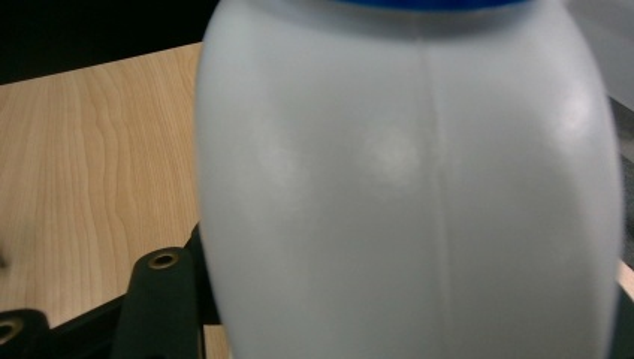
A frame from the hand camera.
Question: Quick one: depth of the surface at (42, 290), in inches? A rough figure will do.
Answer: Roughly 10 inches

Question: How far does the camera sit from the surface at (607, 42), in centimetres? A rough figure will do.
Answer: Roughly 113 centimetres

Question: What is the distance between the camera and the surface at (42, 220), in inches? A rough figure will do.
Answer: Roughly 11 inches

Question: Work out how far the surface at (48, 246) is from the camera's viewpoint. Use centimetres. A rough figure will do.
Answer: Roughly 27 centimetres

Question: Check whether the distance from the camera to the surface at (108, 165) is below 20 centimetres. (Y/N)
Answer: N

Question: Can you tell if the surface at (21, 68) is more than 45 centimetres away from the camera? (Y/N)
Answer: Y

